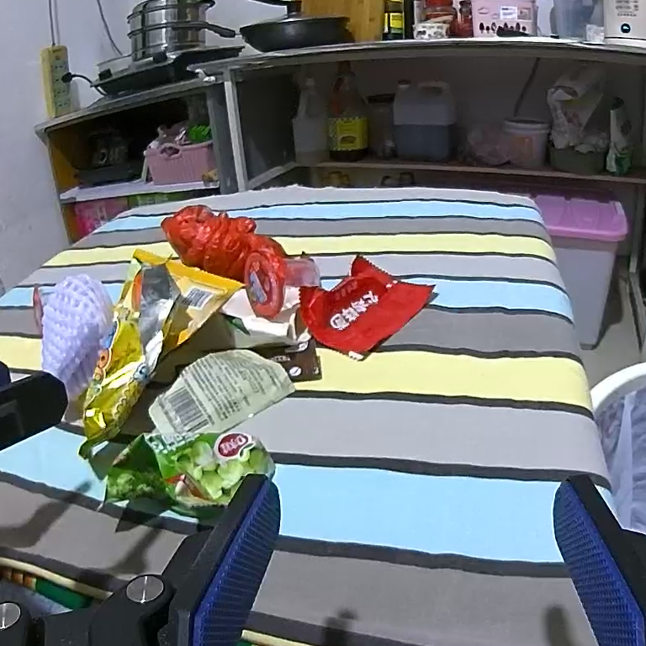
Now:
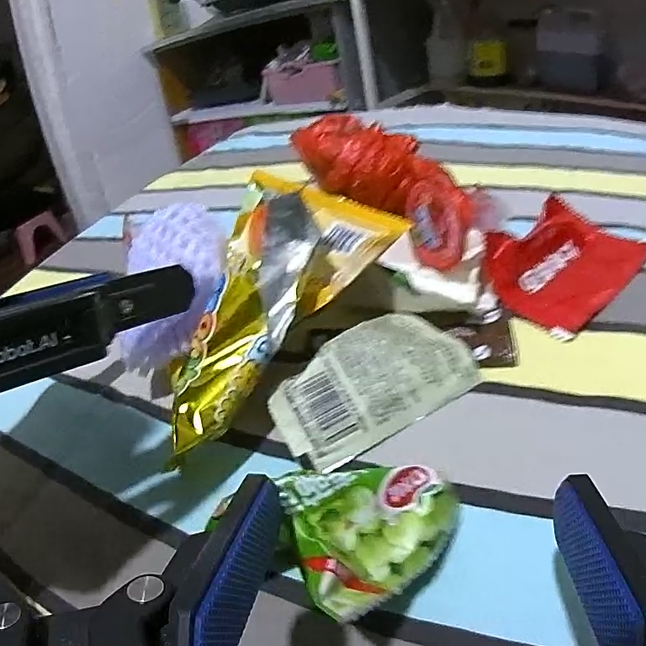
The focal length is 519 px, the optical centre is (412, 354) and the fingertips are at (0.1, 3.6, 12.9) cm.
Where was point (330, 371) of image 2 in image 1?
[188, 386]
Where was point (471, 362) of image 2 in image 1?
[286, 378]
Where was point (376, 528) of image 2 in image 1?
[213, 469]
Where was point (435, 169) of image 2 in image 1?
[266, 243]
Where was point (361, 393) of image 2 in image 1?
[209, 399]
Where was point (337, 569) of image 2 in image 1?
[186, 482]
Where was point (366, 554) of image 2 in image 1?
[207, 483]
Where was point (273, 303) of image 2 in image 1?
[148, 341]
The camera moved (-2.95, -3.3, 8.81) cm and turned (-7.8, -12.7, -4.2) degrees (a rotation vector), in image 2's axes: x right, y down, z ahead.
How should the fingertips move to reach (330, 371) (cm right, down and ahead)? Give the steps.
In image 1: (188, 386)
Lens distortion: large, but it mostly cancels out here
Without the rotation = (188, 386) rotated by (7.8, 12.7, 4.2) degrees = (315, 304)
Disparity in y = 304 - 371 = -67 px
Pixels from centre = 304 - 354 = -50 px
Depth = (focal length * move down - pixels from centre * move ahead) / disparity = (519 * (-3.3) - (-50) * 8.81) / (-67) = (-1712.7 - (-440.5)) / (-67) = -1272.2 / (-67) = 19.0 cm
Right of the camera = (x - centre x) * depth / focal length = (330 - 412) * 19.0 / 519 = -3.0 cm
Down from the camera = (y - centre y) * depth / focal length = (371 - 354) * 19.0 / 519 = 0.6 cm
From the fingertips = (right, down, depth) - fingertips = (-3.0, 0.6, 19.0) - (0.1, 3.6, 12.9) = (-3.1, -3.0, 6.1) cm
Would the fingertips close on that exact spot? no
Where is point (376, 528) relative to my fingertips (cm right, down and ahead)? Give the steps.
In image 1: (213, 469)
Lens distortion: large, but it mostly cancels out here
Without the rotation = (213, 469) rotated by (7.8, 12.7, 4.2) degrees = (334, 382)
Disparity in y = 382 - 528 = -146 px
Pixels from centre = 382 - 354 = 28 px
Depth = (focal length * move down - pixels from centre * move ahead) / disparity = (519 * (-3.3) - 28 * 8.81) / (-146) = (-1712.7 - 246.68) / (-146) = -1959.38 / (-146) = 13.4 cm
Right of the camera ~ -1.0 cm
Down from the camera ~ 4.7 cm
From the fingertips = (right, down, depth) - fingertips = (-1.0, 4.7, 13.4) - (0.1, 3.6, 12.9) = (-1.1, 1.1, 0.5) cm
Would the fingertips close on that exact spot? maybe
